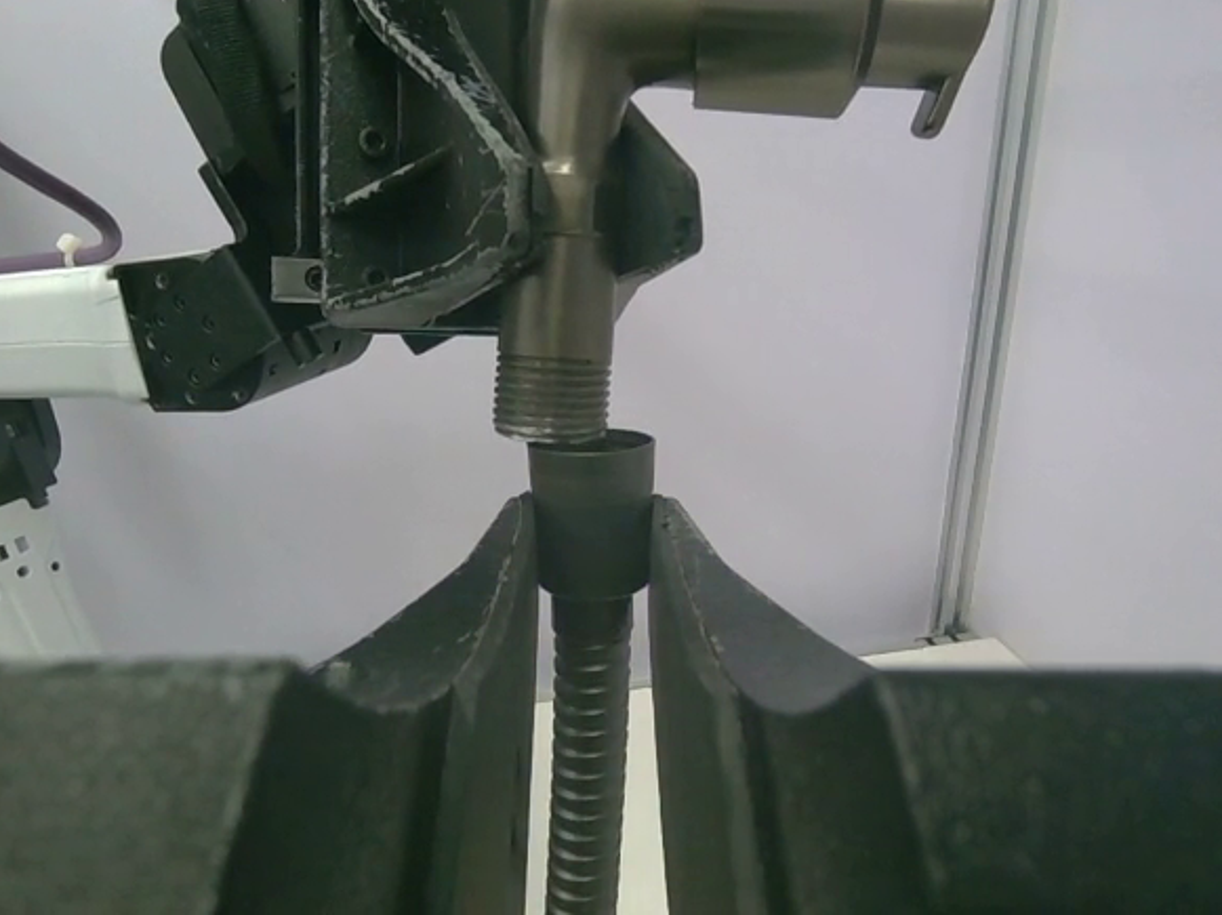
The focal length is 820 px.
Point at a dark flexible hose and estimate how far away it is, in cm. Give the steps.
Position in the image: (592, 629)
Edge pixels: (554, 756), (626, 757)
Apparent size = sqrt((626 - 554)**2 + (757 - 756)**2) = 72 px
Real size ~ 1.3 cm
Distance = focal length * real size / apparent size = 820 * 1.3 / 72 = 14.8 cm
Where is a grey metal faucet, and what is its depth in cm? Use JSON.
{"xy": [783, 11], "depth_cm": 11.6}
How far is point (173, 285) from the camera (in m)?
0.282
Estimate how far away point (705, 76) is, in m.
0.125
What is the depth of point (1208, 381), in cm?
61.4
